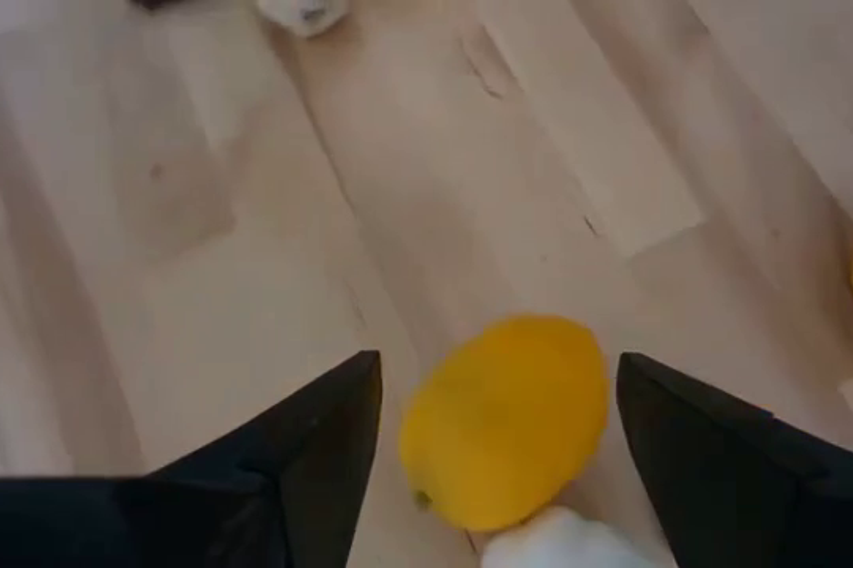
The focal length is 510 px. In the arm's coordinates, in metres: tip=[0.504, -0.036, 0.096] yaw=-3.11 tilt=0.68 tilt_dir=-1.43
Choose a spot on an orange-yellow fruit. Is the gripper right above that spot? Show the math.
Orange-yellow fruit: at (506, 417)
Going straight down, the gripper lands at: (509, 400)
Gap right in the image: about -0.001 m
Gap up in the image: about -0.005 m
Image right, in the arm's axes = (cos(yaw), sin(yaw)) = (cos(-3.11), sin(-3.11)) = (-1.000, -0.032)
Image up, in the arm's axes = (-sin(yaw), cos(yaw)) = (0.032, -1.000)
Move = gap right * image right + gap up * image up = -0.001 * (-1.000, -0.032) + (-0.005) * (0.032, -1.000) = (0.001, 0.005) m
Target = tip + move = (0.504, -0.036) + (0.001, 0.005) = (0.505, -0.031) m
Length of the move = sqrt(0.001^2 + 0.005^2) = 0.005 m
Lined up (within 0.02 m)? 0.005 < 0.02, so yes
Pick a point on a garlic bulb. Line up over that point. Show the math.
Garlic bulb: at (561, 543)
Going straight down, the gripper lands at: (509, 400)
Gap right in the image: about 0.014 m
Gap up in the image: about -0.039 m
Image right, in the arm's axes = (cos(yaw), sin(yaw)) = (cos(-3.11), sin(-3.11)) = (-1.000, -0.032)
Image up, in the arm's axes = (-sin(yaw), cos(yaw)) = (0.032, -1.000)
Move = gap right * image right + gap up * image up = 0.014 * (-1.000, -0.032) + (-0.039) * (0.032, -1.000) = (-0.015, 0.039) m
Target = tip + move = (0.504, -0.036) + (-0.015, 0.039) = (0.489, 0.003) m
Length of the move = sqrt((-0.015)^2 + 0.039^2) = 0.042 m
Lined up already (within 0.02 m)? 0.042 >= 0.02, so no
